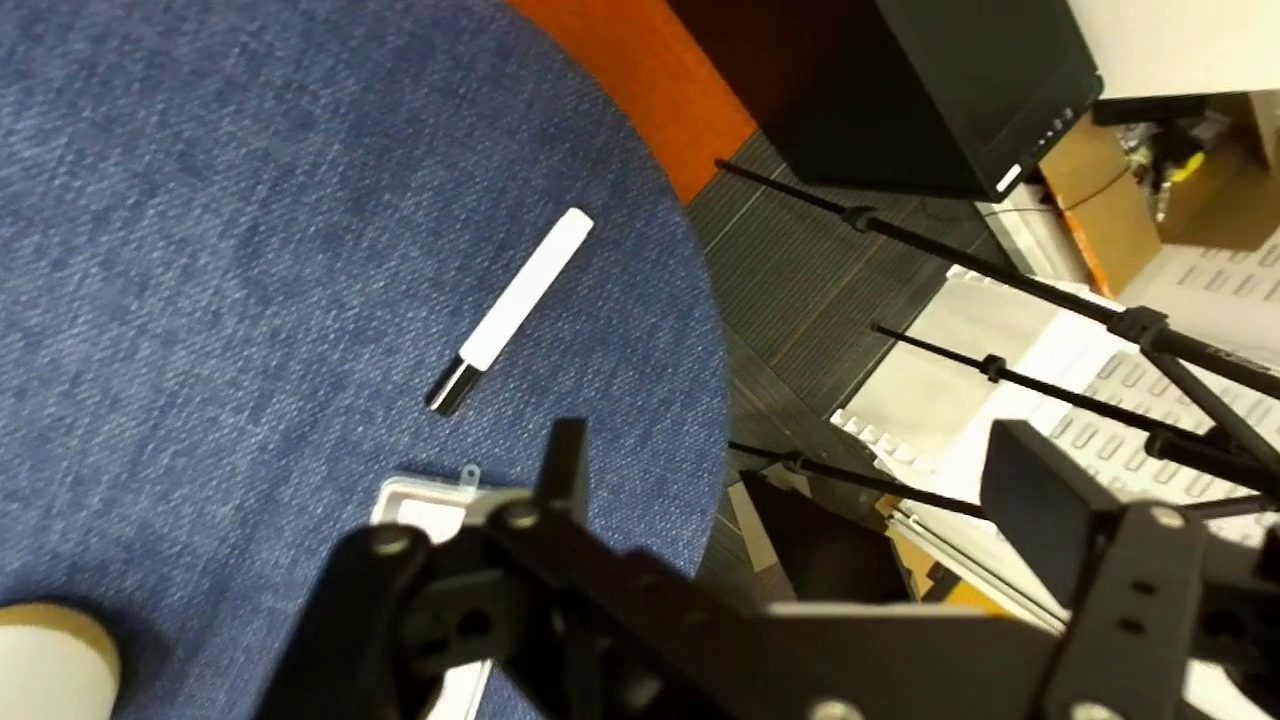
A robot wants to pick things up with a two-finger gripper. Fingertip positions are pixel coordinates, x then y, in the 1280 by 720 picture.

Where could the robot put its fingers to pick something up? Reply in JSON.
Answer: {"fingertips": [[478, 290], [533, 328]]}

